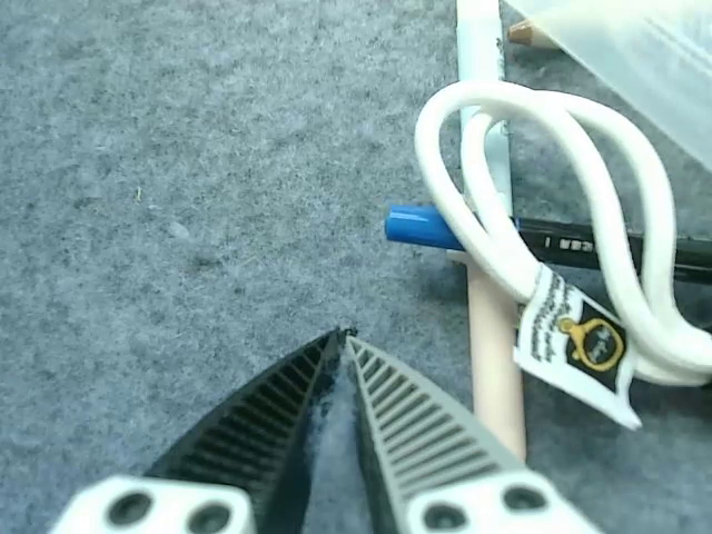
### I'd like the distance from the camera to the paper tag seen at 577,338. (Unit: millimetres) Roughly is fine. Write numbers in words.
One hundred eight millimetres

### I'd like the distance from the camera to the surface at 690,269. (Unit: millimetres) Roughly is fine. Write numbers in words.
One hundred thirteen millimetres

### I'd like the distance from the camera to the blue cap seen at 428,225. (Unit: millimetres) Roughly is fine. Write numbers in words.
One hundred eighteen millimetres

